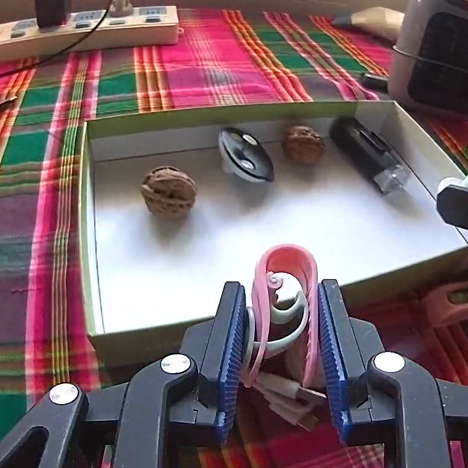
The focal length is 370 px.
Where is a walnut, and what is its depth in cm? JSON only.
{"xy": [169, 191], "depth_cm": 19.7}
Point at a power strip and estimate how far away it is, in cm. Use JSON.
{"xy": [150, 24], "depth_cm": 36.3}
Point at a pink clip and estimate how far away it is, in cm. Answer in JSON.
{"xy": [287, 259], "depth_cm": 12.6}
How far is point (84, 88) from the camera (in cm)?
29.7
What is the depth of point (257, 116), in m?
0.257
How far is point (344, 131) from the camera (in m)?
0.277
